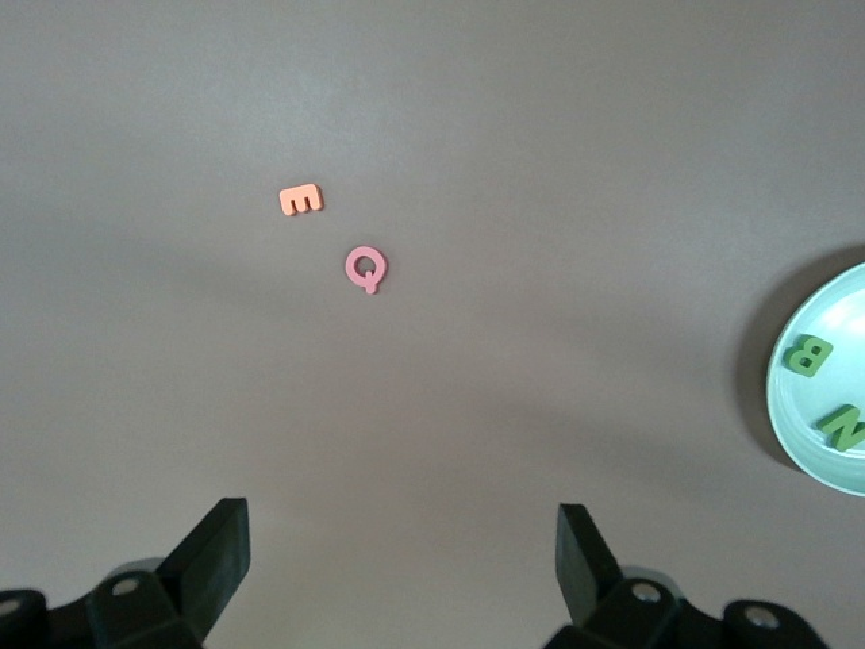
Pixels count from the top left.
Query: For alignment with the green letter near x=812, y=350, would you move the gripper left or right?
[A] left
[B] right
Result: B
Query: With 10 cm more along my pointing direction, would I still be short of the green letter near x=812, y=350?
[A] Yes
[B] No
Result: A
Query: In the hand cam, gripper up or down to aim squarely at the green letter near x=812, y=350?
[A] up
[B] down
Result: A
